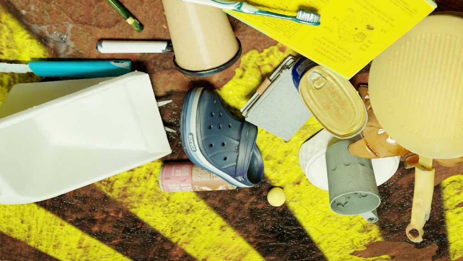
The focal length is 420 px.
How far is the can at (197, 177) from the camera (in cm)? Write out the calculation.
Edge pixels: (159, 186), (236, 186)
Actual size ≈ 15.1 cm
Apparent size = 236 - 159 = 77 px
Distance from the camera = focal length × actual size / apparent size = 420 × 15.1 / 77 = 82.4 cm
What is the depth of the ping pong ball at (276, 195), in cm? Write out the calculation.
Edge pixels: (276, 187), (276, 206)
Actual size ≈ 4.3 cm
Apparent size = 206 - 187 = 19 px
Distance from the camera = focal length × actual size / apparent size = 420 × 4.3 / 19 = 95.1 cm
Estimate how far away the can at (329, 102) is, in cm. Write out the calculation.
Edge pixels: (298, 59), (359, 133)
Actual size ≈ 14.5 cm
Apparent size = √((359 - 298)² + (133 - 59)²) = 96 px
Distance from the camera = focal length × actual size / apparent size = 420 × 14.5 / 96 = 63.4 cm
